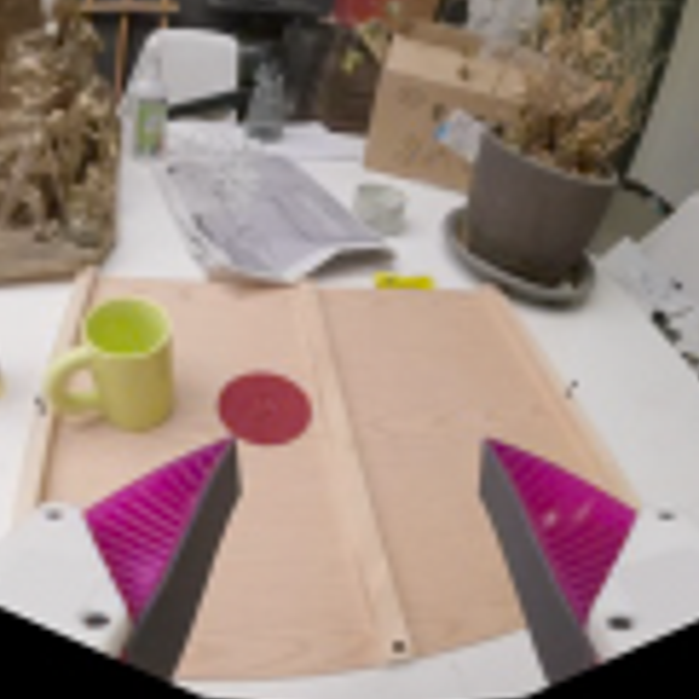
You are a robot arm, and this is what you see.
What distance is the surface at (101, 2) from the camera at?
65.7 inches.
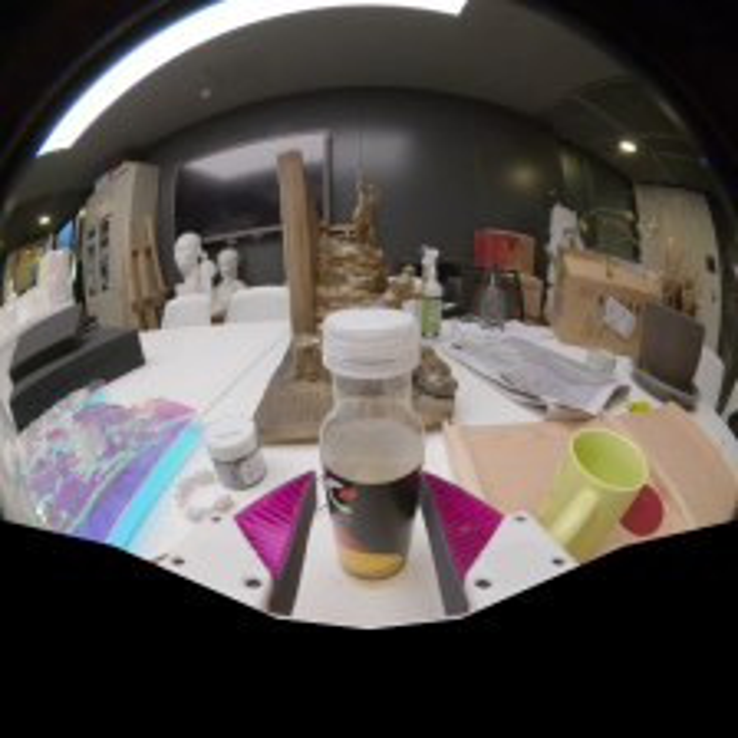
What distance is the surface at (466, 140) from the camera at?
69.9 inches.
